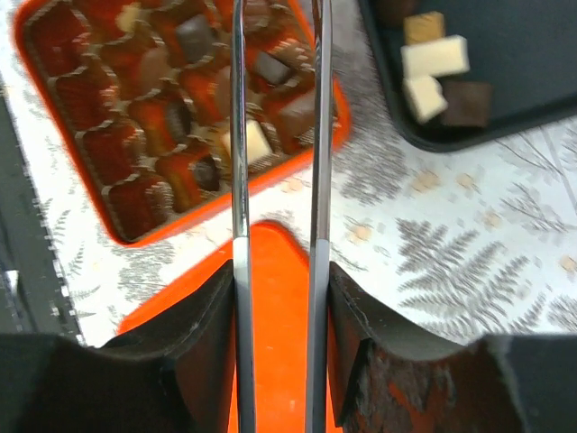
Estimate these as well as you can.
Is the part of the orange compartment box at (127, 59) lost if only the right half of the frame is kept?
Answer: yes
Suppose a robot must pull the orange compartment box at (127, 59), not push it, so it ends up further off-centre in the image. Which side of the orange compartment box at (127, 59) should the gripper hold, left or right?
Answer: left
